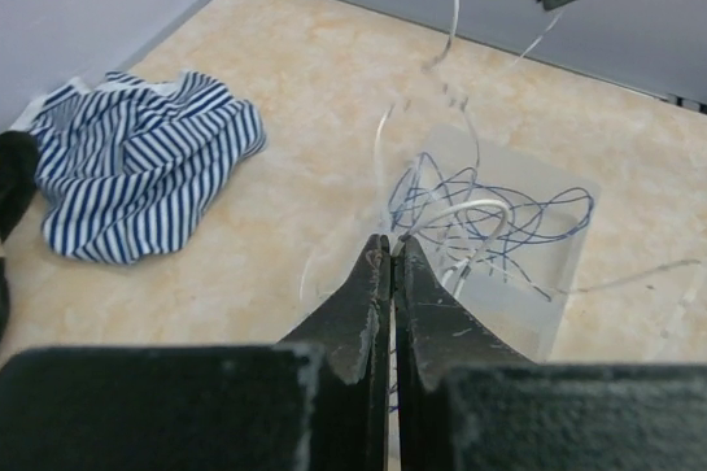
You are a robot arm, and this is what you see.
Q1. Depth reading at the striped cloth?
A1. about 525mm

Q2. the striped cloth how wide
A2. about 206mm

